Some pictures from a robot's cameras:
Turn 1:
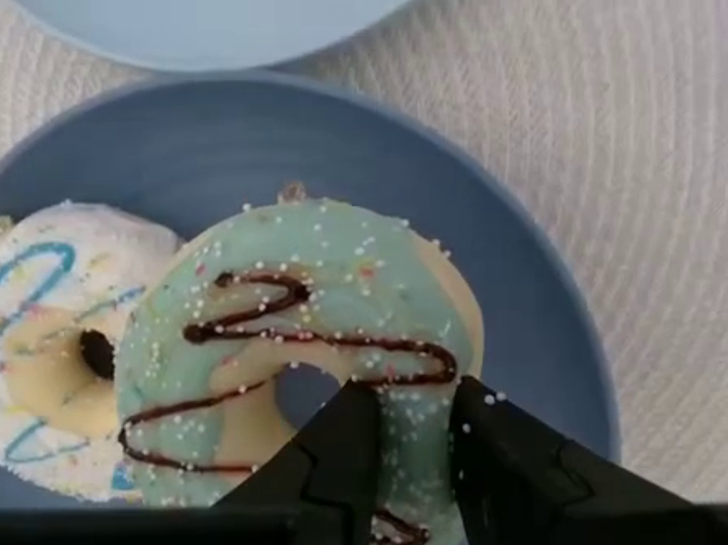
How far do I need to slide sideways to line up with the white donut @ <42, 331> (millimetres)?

93 mm to the left

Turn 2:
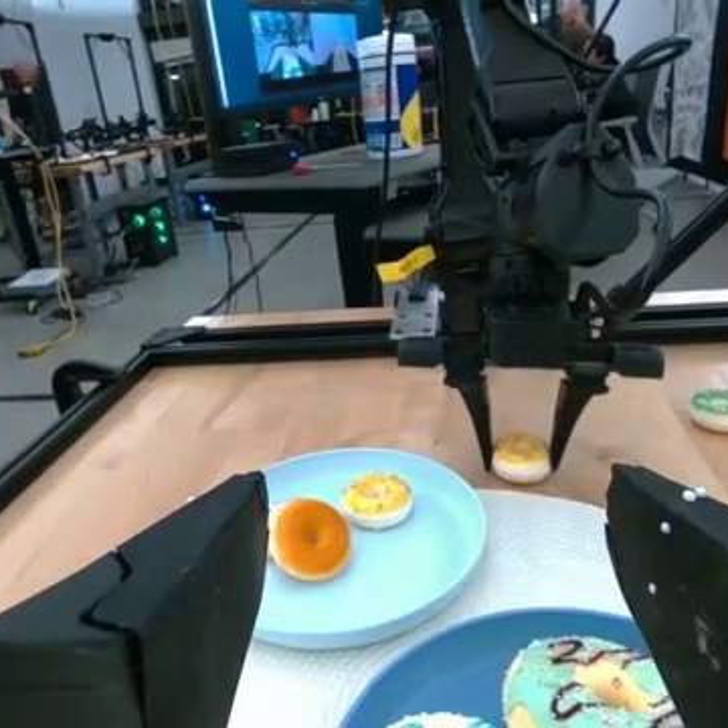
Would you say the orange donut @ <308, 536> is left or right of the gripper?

left

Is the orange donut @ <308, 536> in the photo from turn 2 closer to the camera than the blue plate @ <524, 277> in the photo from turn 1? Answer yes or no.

no

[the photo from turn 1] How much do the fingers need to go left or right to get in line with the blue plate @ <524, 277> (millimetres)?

33 mm to the right

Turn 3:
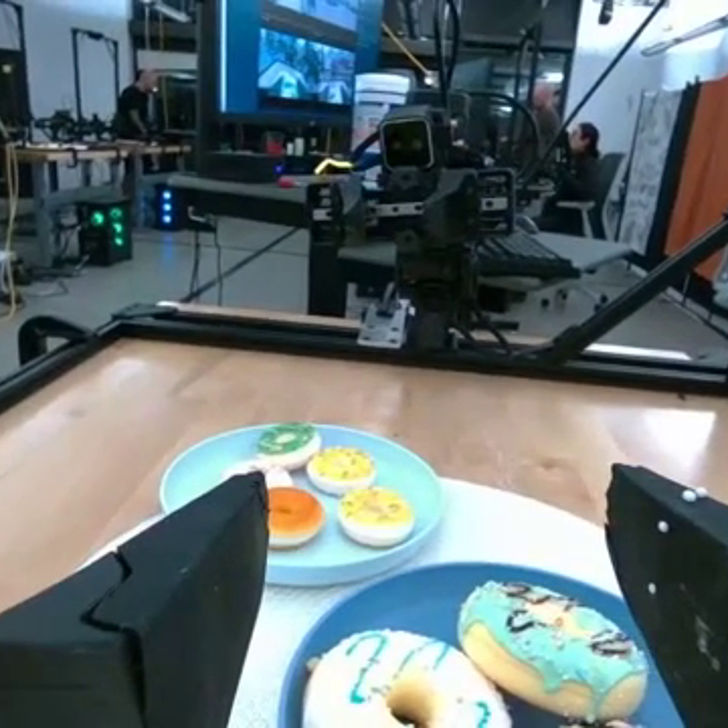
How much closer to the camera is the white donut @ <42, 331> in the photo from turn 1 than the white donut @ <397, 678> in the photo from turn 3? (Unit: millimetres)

126 mm

